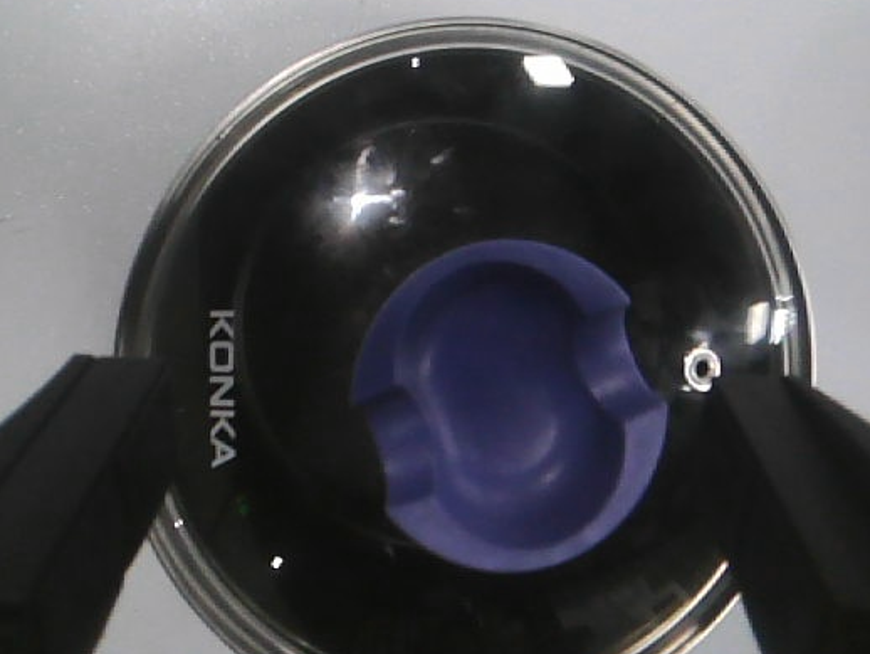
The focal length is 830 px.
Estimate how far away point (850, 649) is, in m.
0.08
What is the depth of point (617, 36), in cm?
29.9
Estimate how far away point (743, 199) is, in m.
0.21
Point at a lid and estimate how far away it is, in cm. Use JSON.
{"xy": [293, 249], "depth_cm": 26.2}
